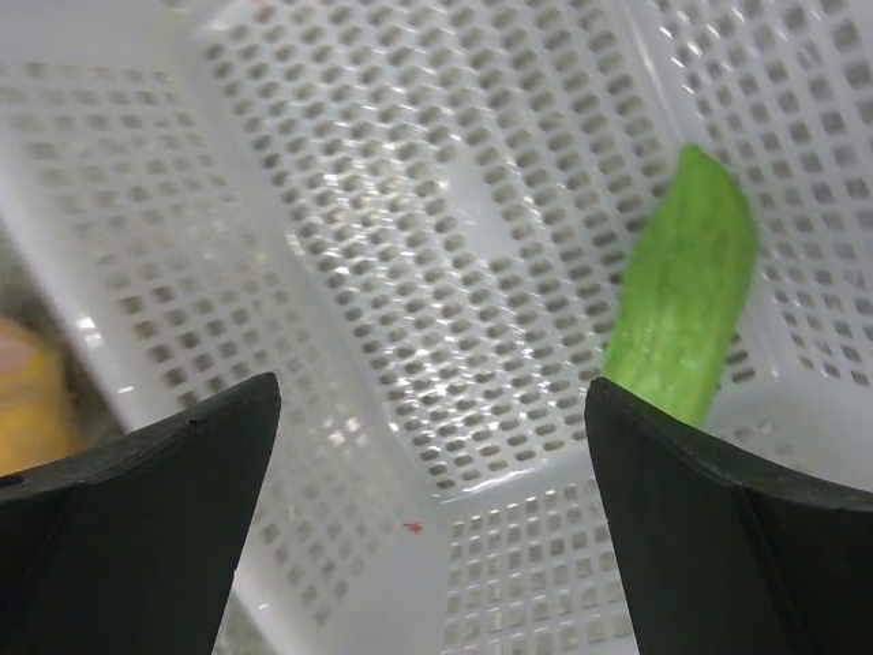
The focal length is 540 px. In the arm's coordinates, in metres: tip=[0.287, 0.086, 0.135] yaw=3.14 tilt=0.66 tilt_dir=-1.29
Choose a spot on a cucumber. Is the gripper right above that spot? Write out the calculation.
Cucumber: pixel (692, 259)
Going straight down, the gripper lands at: (491, 305)
Error right in the picture ≈ 0.081 m
Error up in the picture ≈ 0.029 m
Picture right, in the arm's axes = (cos(yaw), sin(yaw)) = (cos(3.14), sin(3.14)) = (-1.000, 0.002)
Picture up, in the arm's axes = (-sin(yaw), cos(yaw)) = (-0.002, -1.000)
Move = error right * picture right + error up * picture up = 0.081 * (-1.000, 0.002) + 0.029 * (-0.002, -1.000) = (-0.081, -0.029) m
Goal = tip + move = (0.287, 0.086) + (-0.081, -0.029) = (0.206, 0.057) m
Distance to move = sqrt((-0.081)^2 + (-0.029)^2) = 0.086 m
Lined up (within 0.02 m)? 0.086 >= 0.02, so no
